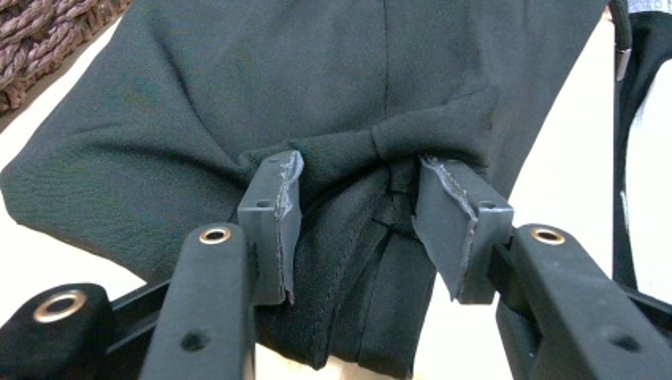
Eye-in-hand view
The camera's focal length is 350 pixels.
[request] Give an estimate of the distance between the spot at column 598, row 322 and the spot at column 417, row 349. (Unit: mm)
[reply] about 56 millimetres
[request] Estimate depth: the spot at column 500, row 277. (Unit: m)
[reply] about 0.073 metres
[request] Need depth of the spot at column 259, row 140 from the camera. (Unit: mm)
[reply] about 109 millimetres
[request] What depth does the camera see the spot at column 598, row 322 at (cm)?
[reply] about 5.1 centimetres
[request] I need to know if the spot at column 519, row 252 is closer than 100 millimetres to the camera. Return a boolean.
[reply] true
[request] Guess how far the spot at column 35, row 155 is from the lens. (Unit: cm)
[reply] about 10.3 centimetres
